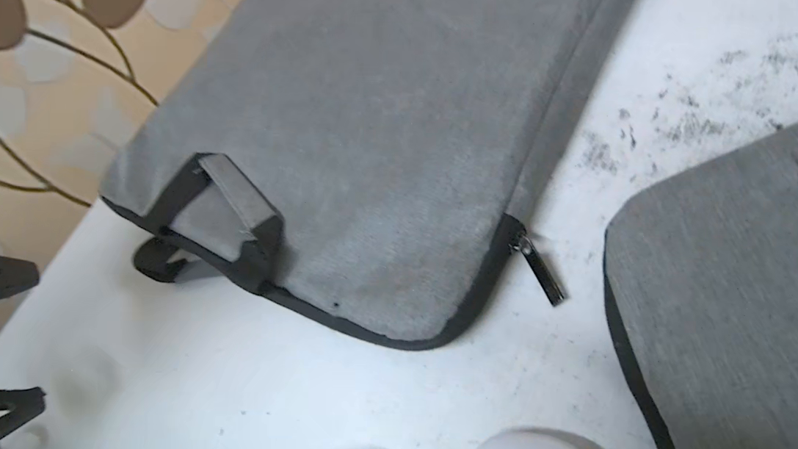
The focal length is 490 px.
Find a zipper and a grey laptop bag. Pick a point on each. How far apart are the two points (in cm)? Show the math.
Zipper: at (526, 248), depth ≈ 25.6 cm
Grey laptop bag: at (340, 162), depth ≈ 31.1 cm
Gap in the image plane ≈ 11.8 cm
Depth gap = 31.1 - 25.6 = 5.5 cm
Distance = √(gap in the image plane² + depth gap²) = √(11.8² + 5.5²) = 13.0 cm
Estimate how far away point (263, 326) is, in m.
0.326
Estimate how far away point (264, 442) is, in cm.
28.4
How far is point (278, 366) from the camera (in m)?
0.304
